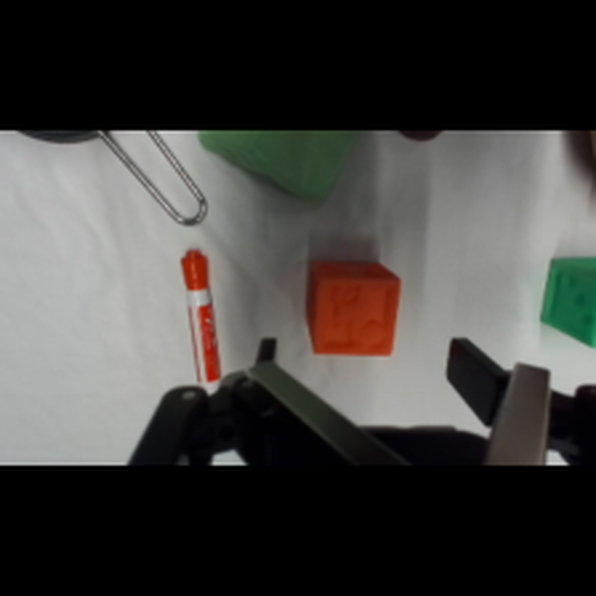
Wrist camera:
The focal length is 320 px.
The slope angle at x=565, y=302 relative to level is 86 degrees.
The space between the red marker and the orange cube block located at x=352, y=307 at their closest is 7.5 centimetres.
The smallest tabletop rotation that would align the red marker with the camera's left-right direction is 89 degrees.
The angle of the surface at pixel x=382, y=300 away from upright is 85 degrees.
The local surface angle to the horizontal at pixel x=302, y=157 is 29 degrees.
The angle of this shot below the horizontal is 74 degrees.
